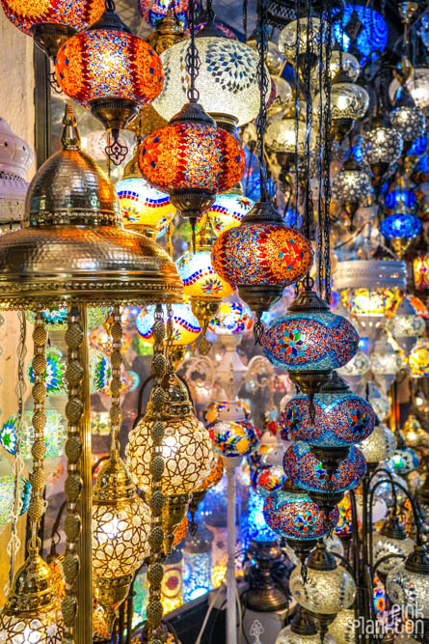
- Would the hanging mosaic lamp at [174, 452] make it through a 0.096 metres-wide passage? True or false?
- False
- the hanging mosaic lamp at [174, 452] vs the orange floral mosaic globe at [109, 68], which is bigger irl
- The hanging mosaic lamp
- What is the length of the metal chain at [17, 454] at its widest or tallest, whichever is longer (m)?
- 0.52 metres
- Along the viewing direction, how far away is the orange floral mosaic globe at [109, 68] (m)?
- 1.46 metres
- What's the distance between the blue mosaic lamp at [297, 518] and the hanging mosaic lamp at [174, 452] (m)?
- 0.32 metres
